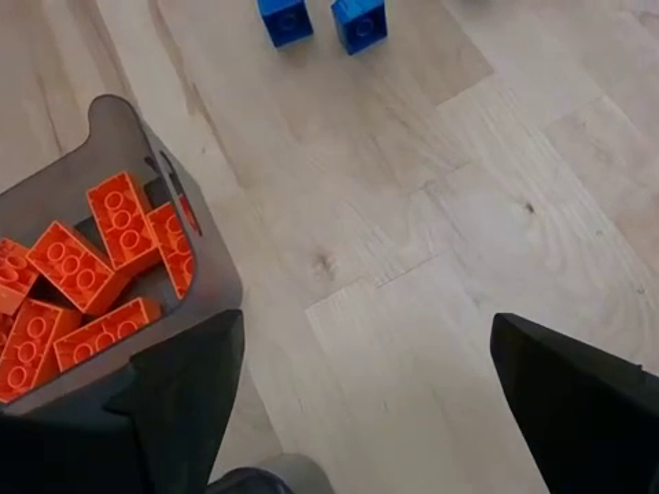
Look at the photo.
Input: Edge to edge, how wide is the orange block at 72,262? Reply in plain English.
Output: Roughly 3.6 cm.
